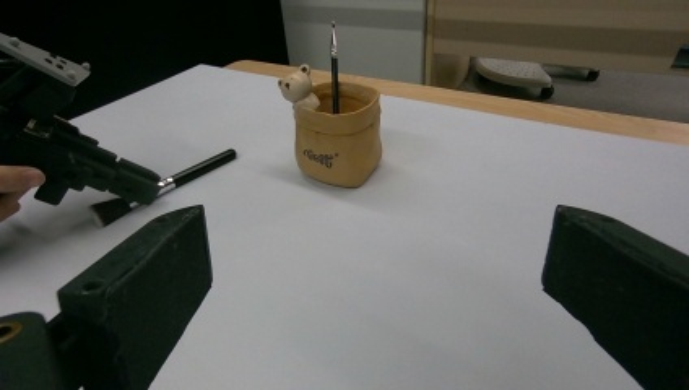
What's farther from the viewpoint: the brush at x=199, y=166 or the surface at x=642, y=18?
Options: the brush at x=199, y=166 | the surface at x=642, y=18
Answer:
the surface at x=642, y=18
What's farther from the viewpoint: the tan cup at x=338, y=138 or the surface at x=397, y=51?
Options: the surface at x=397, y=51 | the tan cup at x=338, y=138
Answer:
the surface at x=397, y=51
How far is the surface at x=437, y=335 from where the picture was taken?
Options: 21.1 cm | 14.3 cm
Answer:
21.1 cm
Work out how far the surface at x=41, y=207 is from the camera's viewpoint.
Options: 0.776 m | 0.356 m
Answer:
0.356 m
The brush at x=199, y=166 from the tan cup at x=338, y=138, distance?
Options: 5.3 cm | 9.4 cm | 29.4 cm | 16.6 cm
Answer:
16.6 cm
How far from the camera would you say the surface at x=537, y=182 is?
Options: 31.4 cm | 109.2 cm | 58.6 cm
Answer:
31.4 cm
